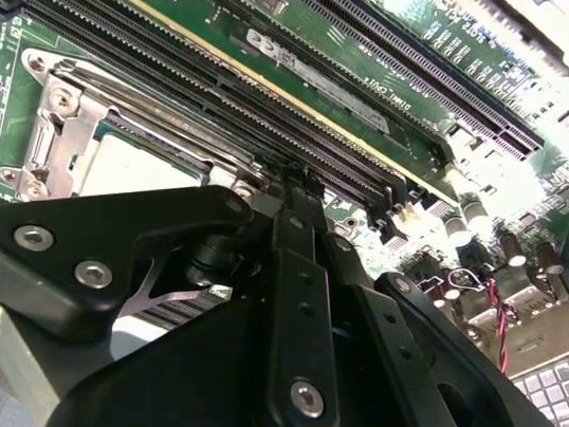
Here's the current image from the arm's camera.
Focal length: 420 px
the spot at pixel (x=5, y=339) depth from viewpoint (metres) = 0.07
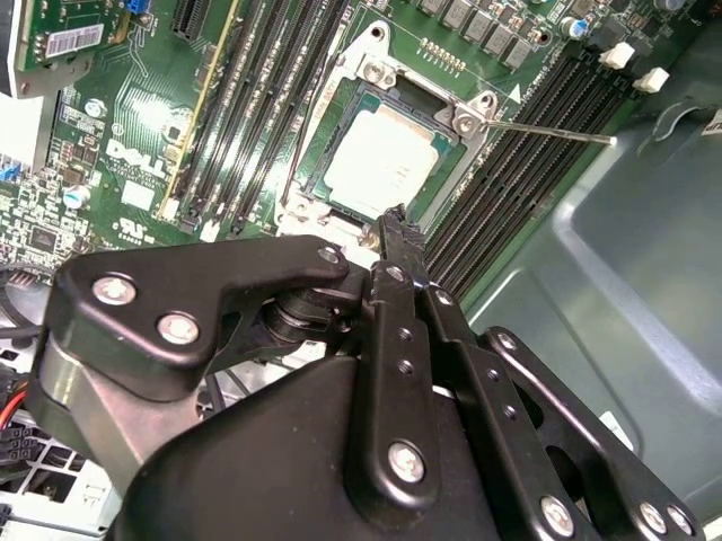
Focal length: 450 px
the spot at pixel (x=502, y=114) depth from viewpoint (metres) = 0.20
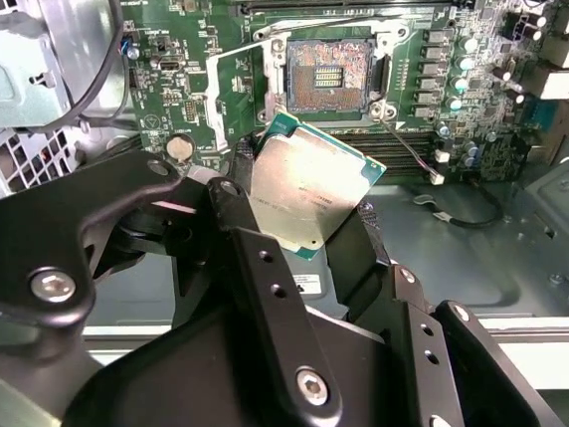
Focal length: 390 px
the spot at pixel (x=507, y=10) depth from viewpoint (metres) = 0.26
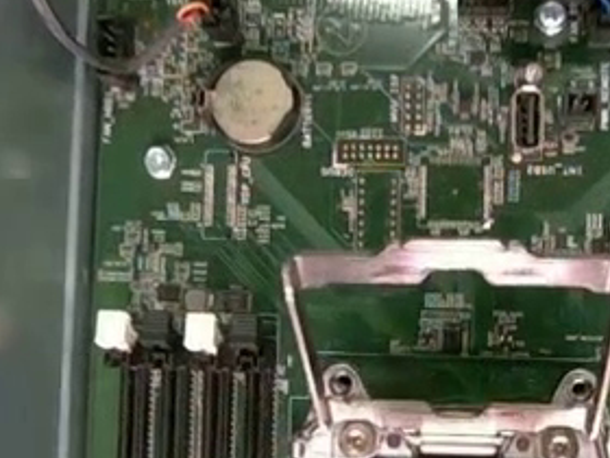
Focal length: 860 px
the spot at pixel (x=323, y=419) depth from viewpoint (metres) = 0.18
